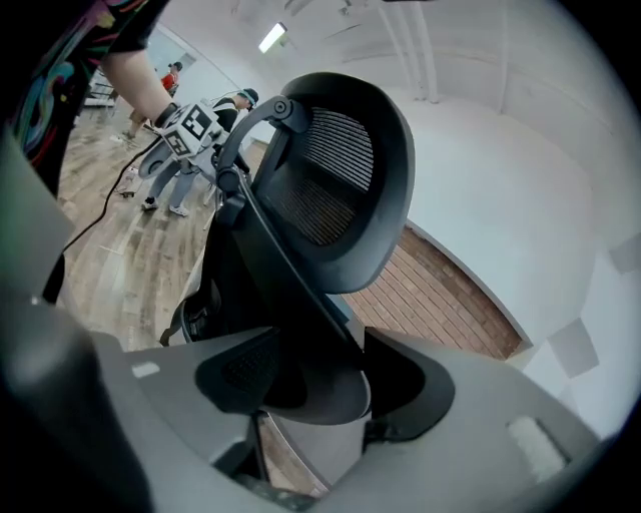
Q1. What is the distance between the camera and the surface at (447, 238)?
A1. ~70.3 cm

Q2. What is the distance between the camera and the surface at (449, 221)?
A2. ~71.1 cm

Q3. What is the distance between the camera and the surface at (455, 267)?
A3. ~69.7 cm

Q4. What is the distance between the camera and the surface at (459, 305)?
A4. ~63.9 cm

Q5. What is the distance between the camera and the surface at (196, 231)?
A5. ~146.6 cm

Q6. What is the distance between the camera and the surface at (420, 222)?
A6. ~80.5 cm

